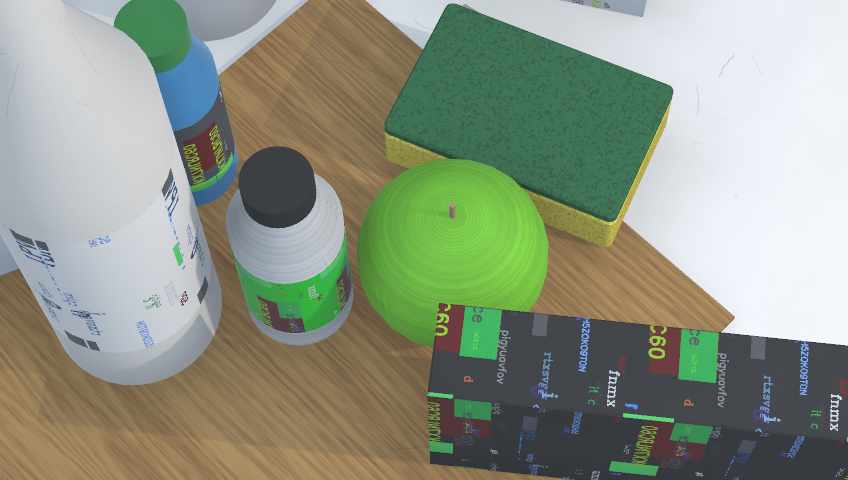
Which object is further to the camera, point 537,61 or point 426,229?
point 537,61

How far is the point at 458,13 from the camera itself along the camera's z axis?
822 millimetres

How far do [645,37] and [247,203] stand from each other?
0.844 ft

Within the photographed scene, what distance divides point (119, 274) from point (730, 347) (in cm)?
24.0

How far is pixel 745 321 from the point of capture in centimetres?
79.2

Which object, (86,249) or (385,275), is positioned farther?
(385,275)

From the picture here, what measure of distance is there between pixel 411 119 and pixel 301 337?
11.1cm

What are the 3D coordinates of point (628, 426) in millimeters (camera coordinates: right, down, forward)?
(80, 73, 689)

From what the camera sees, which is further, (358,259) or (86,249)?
(358,259)

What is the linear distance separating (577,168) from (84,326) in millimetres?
228

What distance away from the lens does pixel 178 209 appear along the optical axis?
68.2 cm

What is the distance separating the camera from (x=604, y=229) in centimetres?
78.8

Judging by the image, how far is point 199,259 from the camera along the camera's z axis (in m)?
0.733

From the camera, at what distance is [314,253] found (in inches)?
28.11

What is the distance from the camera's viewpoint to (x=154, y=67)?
71.7cm

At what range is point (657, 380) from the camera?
0.685 meters

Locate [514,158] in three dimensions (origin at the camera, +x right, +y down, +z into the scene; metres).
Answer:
(0.041, -0.037, 0.789)

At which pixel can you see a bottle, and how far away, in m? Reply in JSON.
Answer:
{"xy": [290, 248], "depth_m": 0.708}
